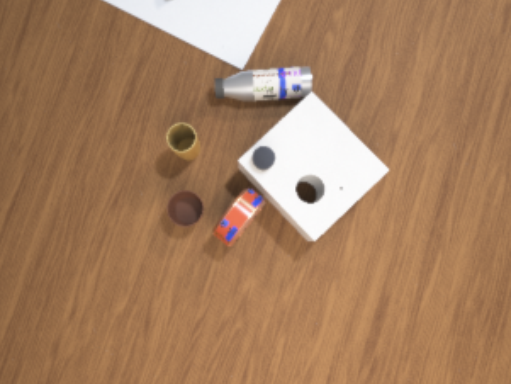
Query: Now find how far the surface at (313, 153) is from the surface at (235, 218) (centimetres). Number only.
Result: 14.1
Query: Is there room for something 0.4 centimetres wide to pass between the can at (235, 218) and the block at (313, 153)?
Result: yep
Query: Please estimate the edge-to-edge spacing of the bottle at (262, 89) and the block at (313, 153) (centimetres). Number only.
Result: 1.1
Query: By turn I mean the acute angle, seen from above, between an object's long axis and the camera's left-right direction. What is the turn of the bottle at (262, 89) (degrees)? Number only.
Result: 4
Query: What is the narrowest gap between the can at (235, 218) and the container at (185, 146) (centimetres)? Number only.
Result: 9.2
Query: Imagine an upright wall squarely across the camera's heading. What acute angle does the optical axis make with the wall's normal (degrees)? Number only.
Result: 83
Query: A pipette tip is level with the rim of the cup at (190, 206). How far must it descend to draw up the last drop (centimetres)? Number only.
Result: 3.3
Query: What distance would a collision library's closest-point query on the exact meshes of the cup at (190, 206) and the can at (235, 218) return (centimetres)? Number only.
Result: 2.5
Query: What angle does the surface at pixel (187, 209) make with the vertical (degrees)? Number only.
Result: 89
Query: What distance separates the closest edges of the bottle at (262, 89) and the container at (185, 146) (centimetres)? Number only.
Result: 6.6
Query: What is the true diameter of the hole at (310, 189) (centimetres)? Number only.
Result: 4.1
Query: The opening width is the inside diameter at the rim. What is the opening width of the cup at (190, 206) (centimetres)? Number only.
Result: 5.0
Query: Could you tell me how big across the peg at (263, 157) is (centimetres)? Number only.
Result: 3.2
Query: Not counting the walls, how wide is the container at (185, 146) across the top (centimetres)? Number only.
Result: 3.8
